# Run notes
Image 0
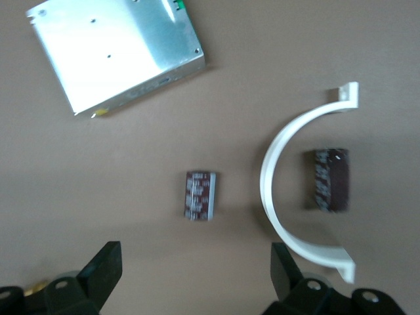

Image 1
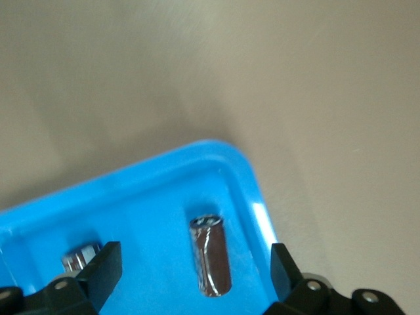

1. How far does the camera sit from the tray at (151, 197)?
Roughly 8.9 inches.
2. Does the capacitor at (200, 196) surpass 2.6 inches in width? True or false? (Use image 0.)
False.
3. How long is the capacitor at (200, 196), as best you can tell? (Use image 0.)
Roughly 2.0 inches.
